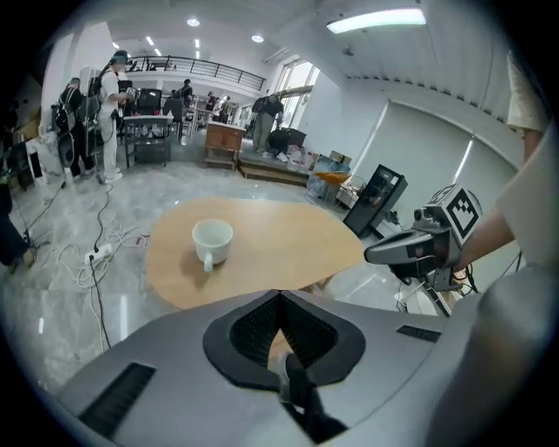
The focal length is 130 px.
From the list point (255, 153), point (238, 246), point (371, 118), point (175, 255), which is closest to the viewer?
point (175, 255)

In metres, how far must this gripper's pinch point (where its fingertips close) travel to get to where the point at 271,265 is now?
0.32

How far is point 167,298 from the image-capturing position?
0.23 meters

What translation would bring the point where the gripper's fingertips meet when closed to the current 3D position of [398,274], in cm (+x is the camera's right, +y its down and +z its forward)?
(20.4, 4.5, 6.8)

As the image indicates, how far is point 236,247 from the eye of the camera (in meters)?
0.42

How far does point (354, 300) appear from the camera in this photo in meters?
0.94

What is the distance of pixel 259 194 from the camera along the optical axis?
1983 millimetres

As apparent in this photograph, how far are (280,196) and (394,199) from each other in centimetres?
179.4

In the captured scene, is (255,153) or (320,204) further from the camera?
(255,153)

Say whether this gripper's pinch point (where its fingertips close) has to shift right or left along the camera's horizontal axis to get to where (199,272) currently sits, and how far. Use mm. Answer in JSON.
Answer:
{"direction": "left", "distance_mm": 227}

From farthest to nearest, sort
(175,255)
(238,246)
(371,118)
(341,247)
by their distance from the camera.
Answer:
(371,118) > (341,247) > (238,246) > (175,255)

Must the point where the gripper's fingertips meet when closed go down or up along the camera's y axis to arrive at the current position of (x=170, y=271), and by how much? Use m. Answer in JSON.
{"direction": "down", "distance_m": 0.083}

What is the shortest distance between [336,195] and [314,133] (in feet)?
7.02

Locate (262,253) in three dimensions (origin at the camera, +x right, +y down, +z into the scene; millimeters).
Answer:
(-62, 116, 443)

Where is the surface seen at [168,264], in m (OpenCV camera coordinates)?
(-0.311, 0.122, 0.288)

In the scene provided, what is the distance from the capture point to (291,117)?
4.78 m

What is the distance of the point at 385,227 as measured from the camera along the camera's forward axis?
2.12 meters

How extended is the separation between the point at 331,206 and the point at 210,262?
8.927 feet

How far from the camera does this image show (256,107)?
8.199 feet

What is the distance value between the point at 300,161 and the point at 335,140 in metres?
1.09

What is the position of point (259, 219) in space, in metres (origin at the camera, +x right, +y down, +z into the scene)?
(-0.095, -0.002, 0.597)

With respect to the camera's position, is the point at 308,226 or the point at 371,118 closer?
the point at 308,226

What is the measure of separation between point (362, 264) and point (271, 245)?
56.11 inches

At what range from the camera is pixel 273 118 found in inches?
105.74

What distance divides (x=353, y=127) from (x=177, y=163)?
387.2cm

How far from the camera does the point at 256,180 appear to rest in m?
2.41

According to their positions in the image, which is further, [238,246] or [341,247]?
[341,247]
